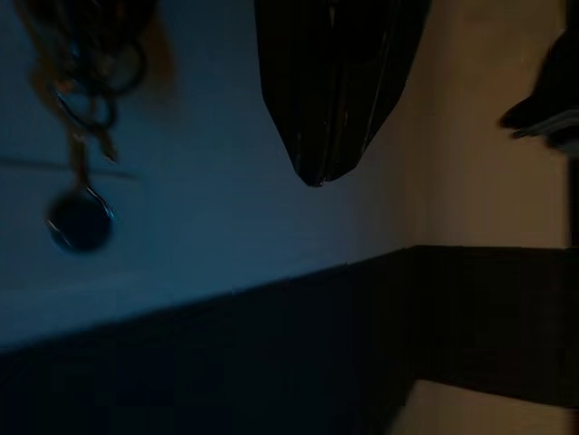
### Checking: how far is the surface at x=109, y=257 from my camera right now, in m? Format: JSON
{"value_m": 0.141}

### Between the surface at x=18, y=47 and the surface at x=451, y=378, which is nearer the lens? Format: JSON
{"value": "surface at x=18, y=47"}

### Depth to the surface at x=58, y=192, please. I need it in m. Format: JSON
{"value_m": 0.123}

### Is the surface at x=112, y=187 less than 0.3 metres from the camera? Format: JSON
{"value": true}

### Say the depth of the surface at x=65, y=207. I need it in m. Format: JSON
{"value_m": 0.125}

### Looking at this photo, what's the depth of the surface at x=240, y=318, in m? Format: JSON
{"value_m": 0.214}

